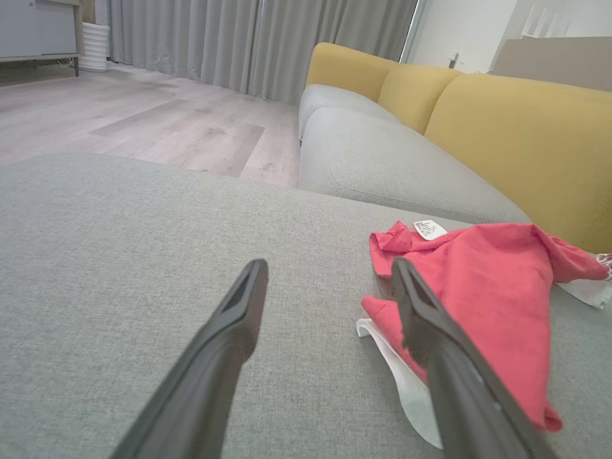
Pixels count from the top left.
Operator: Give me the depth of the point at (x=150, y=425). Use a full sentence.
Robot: The z-distance from the camera to the point at (x=150, y=425) is 5 centimeters.
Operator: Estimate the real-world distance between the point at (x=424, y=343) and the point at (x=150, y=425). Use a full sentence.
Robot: The distance from the point at (x=424, y=343) to the point at (x=150, y=425) is 6 centimeters.
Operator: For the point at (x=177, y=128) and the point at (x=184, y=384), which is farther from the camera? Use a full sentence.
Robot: Of the point at (x=177, y=128) and the point at (x=184, y=384), the one sitting further away is the point at (x=177, y=128).
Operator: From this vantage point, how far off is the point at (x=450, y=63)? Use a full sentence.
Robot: From the lens, the point at (x=450, y=63) is about 216 centimeters away.
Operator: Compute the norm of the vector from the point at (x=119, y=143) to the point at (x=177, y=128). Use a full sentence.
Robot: The straight-line distance between the point at (x=119, y=143) and the point at (x=177, y=128) is 43 centimeters.
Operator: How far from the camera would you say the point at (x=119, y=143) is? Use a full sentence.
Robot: Along the camera's viewing axis, the point at (x=119, y=143) is 148 centimeters out.
